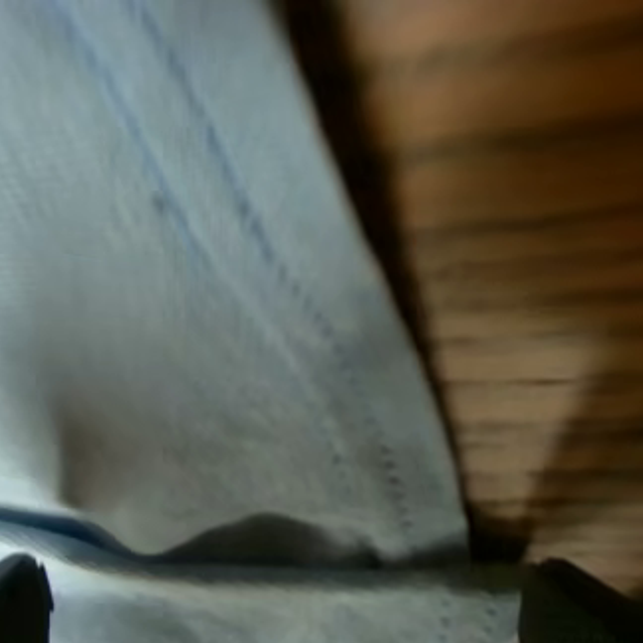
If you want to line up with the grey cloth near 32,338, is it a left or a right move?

Left

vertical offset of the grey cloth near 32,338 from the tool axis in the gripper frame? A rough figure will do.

3 centimeters up

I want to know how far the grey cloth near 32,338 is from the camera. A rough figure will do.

9 centimeters

